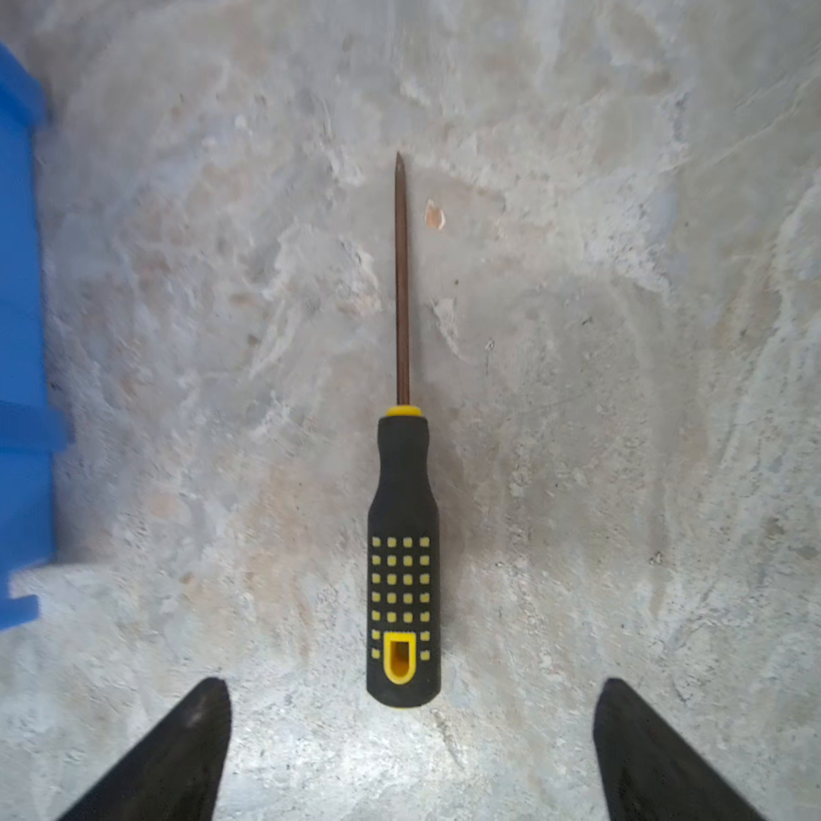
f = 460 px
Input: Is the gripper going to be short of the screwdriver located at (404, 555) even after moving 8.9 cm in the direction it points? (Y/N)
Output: N
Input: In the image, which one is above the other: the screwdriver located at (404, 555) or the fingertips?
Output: the screwdriver located at (404, 555)
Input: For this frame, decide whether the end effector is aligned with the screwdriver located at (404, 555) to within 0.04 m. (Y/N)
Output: Y
